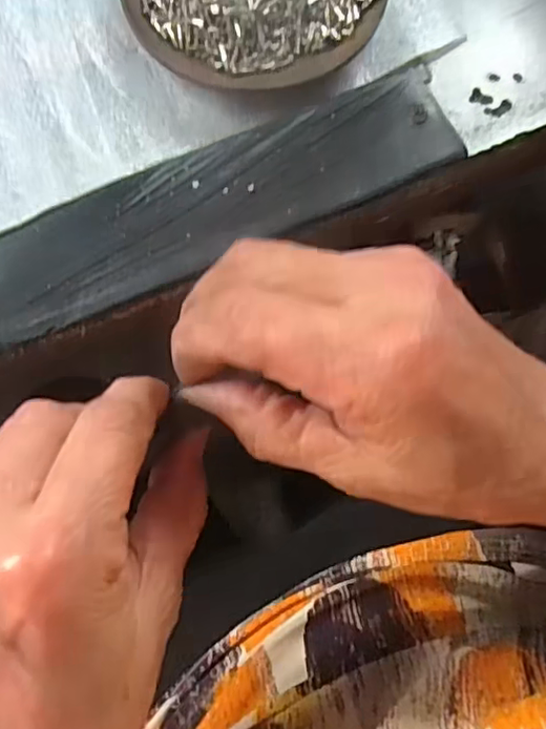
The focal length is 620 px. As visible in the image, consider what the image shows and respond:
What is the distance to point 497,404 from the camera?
15.5 cm

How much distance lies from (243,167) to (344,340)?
0.141 m

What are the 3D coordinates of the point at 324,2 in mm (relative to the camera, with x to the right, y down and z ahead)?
(22, -156, 264)

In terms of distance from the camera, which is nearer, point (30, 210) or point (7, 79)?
point (30, 210)

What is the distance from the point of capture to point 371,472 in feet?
0.548

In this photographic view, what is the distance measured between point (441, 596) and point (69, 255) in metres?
0.230

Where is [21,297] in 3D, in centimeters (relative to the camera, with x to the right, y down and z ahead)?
(-9.9, -2.6, 24.0)

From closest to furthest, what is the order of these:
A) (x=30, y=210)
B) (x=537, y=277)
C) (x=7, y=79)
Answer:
(x=30, y=210) < (x=7, y=79) < (x=537, y=277)

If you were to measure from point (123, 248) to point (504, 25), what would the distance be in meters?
0.210

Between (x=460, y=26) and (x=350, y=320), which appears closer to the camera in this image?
(x=350, y=320)

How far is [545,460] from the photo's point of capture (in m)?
0.167

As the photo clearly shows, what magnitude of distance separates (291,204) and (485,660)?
0.191 metres

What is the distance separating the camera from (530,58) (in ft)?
0.943

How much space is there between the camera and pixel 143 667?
0.157 meters

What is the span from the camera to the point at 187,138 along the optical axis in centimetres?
26.7

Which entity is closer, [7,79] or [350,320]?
[350,320]

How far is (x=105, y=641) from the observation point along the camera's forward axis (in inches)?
5.65

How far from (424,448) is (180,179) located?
15.9cm

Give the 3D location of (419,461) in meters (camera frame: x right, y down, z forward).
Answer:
(0.036, 0.024, 0.157)

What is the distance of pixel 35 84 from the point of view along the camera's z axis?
27.2 cm

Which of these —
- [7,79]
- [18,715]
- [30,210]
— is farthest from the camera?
[7,79]

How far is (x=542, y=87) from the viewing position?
28.1cm

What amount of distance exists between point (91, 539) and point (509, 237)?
906mm
